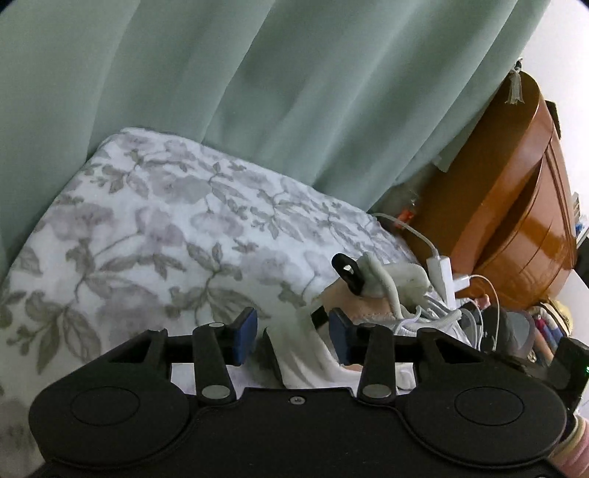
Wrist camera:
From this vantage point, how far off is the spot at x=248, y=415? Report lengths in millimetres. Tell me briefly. Around 50mm.
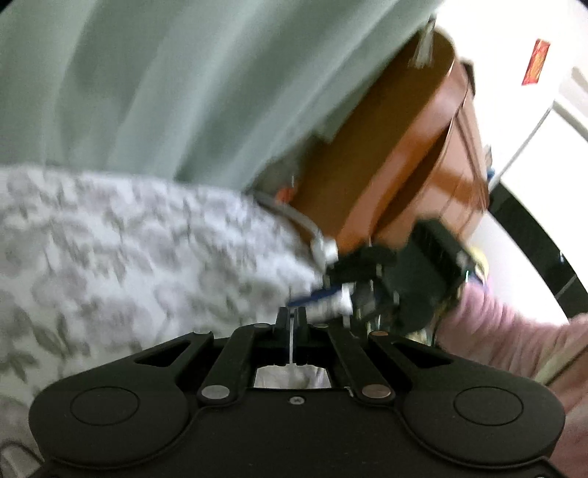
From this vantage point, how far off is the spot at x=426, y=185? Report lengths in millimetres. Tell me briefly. Around 577mm.
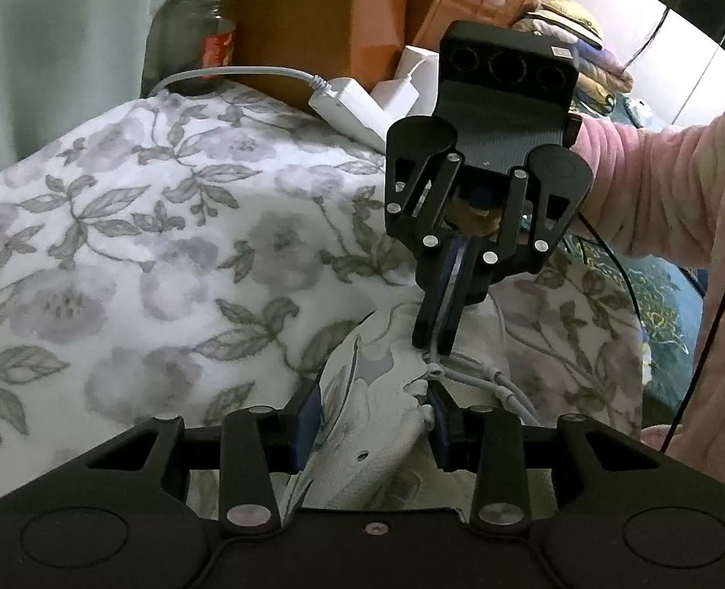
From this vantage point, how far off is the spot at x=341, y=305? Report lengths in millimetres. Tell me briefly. Around 274mm.
